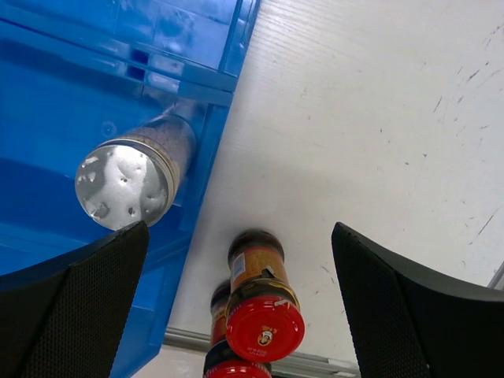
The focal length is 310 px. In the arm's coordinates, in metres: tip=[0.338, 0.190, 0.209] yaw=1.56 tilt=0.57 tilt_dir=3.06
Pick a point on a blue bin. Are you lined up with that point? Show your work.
Blue bin: at (60, 66)
Spot straight below the gripper: (239, 151)
Offset right in the picture ≈ -0.171 m
Offset up in the picture ≈ 0.085 m
Picture right, in the arm's axes = (cos(yaw), sin(yaw)) = (cos(1.56), sin(1.56)) = (0.011, 1.000)
Picture up, in the arm's axes = (-sin(yaw), cos(yaw)) = (-1.000, 0.011)
Move = offset right × picture right + offset up × picture up = -0.171 × (0.011, 1.000) + 0.085 × (-1.000, 0.011) = (-0.087, -0.170) m
Target = tip + move = (0.338, 0.190) + (-0.087, -0.170) = (0.251, 0.020) m
Distance to move = √((-0.087)² + (-0.170)²) = 0.191 m
Lined up (within 0.02 m)? 0.191 ≥ 0.02, so no
